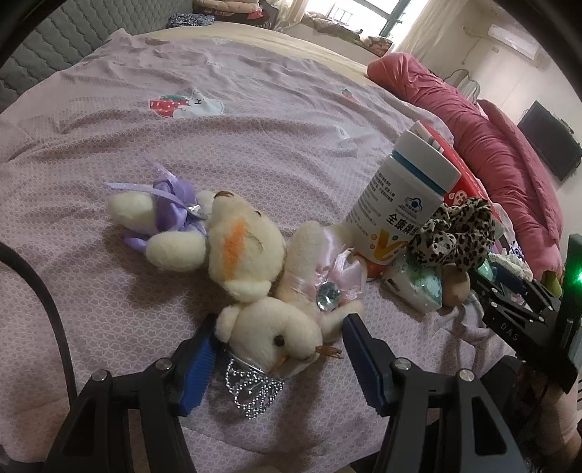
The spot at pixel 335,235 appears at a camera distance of 13.7 cm.
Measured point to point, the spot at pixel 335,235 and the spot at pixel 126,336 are 12.5 cm apart.
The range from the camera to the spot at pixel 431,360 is 14.6 cm.
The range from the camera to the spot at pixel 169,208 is 9.7 cm.
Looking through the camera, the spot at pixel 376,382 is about 6.6 cm away.
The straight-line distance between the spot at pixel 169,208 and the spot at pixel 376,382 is 11.1 cm.
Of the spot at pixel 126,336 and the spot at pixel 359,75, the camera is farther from the spot at pixel 359,75.
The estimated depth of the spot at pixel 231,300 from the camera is 11.6 cm.
